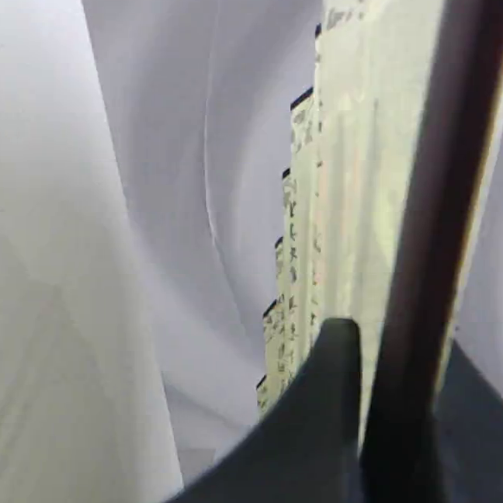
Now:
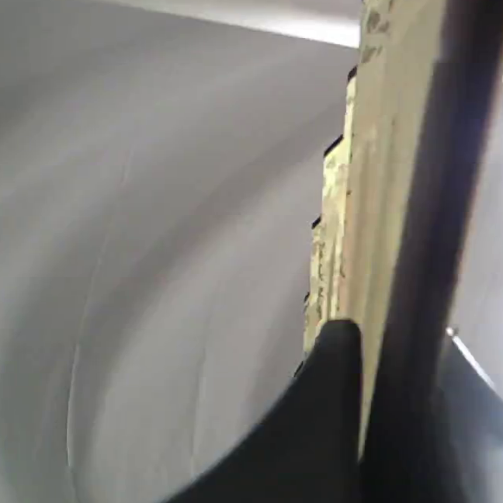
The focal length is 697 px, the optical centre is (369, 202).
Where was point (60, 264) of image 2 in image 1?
[175, 34]
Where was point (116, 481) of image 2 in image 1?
[258, 256]
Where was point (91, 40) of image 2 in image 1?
out of view
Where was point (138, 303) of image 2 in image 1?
[261, 74]
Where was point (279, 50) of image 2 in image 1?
out of view
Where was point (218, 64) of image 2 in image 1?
out of view
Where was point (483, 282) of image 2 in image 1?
out of view
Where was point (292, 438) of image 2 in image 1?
on the gripper
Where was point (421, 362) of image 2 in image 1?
on the gripper
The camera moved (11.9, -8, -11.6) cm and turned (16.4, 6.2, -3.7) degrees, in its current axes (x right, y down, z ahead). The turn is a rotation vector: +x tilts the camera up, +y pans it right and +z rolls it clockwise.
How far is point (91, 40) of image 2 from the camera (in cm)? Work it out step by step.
Match in image 1: out of view, so can't triangulate
Depth: about 114.0 cm
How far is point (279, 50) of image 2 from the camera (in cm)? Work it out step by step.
Match in image 1: out of view, so can't triangulate
Depth: about 120.5 cm
